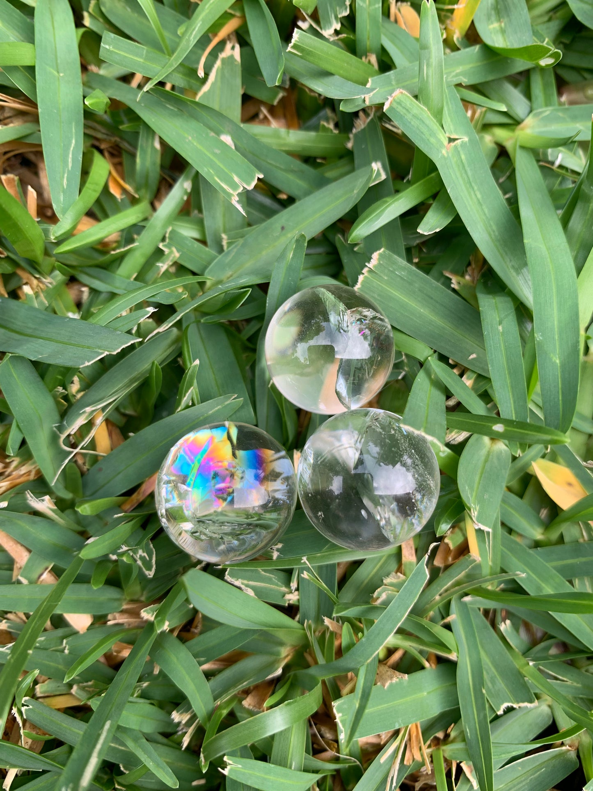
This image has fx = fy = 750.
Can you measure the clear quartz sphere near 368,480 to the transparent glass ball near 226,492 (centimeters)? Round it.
I get 2 centimeters.
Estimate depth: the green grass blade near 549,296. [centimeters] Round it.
12 centimeters or so.
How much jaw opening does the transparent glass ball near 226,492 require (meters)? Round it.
Around 0.02 meters, I'd say.
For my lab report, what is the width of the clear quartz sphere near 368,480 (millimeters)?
22 millimeters, roughly.
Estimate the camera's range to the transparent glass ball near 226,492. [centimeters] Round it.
Around 12 centimeters.
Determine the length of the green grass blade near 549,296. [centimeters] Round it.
That's around 5 centimeters.
